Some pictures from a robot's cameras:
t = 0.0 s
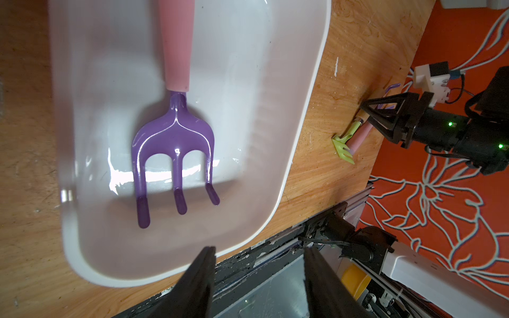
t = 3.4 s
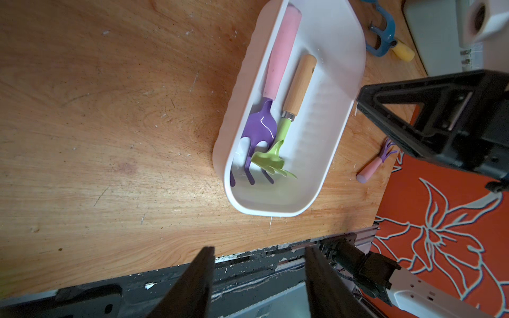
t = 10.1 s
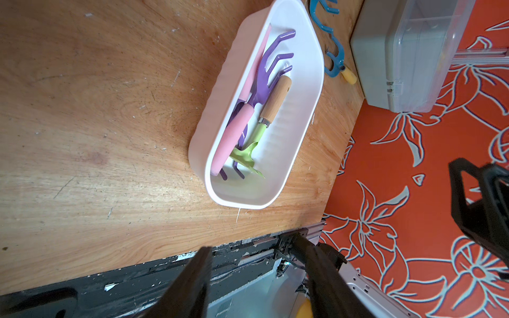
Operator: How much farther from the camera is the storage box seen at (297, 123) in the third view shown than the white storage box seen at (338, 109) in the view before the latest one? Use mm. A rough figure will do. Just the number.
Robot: 49
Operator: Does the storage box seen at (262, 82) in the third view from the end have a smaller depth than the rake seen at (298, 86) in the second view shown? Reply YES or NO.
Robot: YES
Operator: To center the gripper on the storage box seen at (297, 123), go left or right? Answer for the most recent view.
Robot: right
